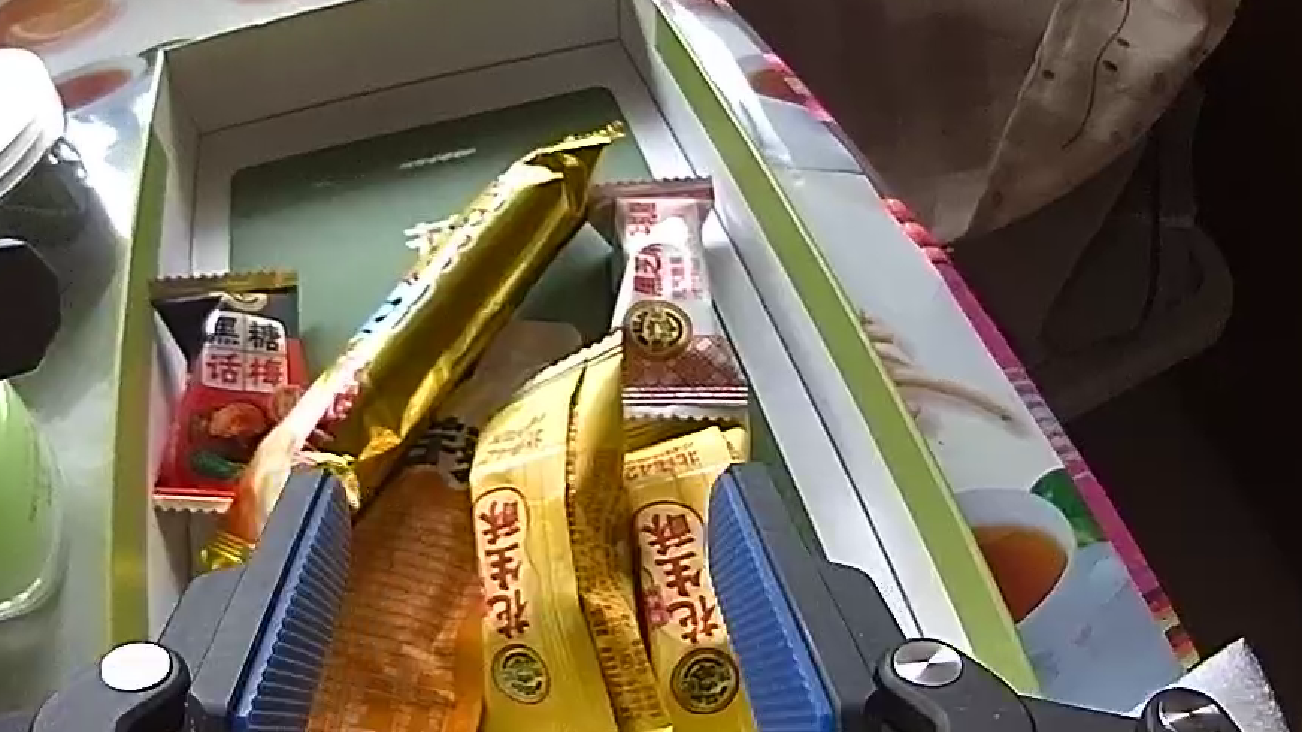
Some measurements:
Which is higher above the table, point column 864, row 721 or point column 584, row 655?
point column 864, row 721
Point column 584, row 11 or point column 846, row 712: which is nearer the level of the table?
point column 584, row 11
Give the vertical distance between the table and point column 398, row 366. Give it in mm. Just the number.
28
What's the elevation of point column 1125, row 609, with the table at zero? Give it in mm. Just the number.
0
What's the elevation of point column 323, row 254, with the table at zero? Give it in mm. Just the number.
0
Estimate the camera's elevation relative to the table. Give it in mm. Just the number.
170
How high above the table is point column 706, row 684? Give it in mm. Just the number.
17
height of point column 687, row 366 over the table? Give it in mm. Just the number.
20
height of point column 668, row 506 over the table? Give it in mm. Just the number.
21
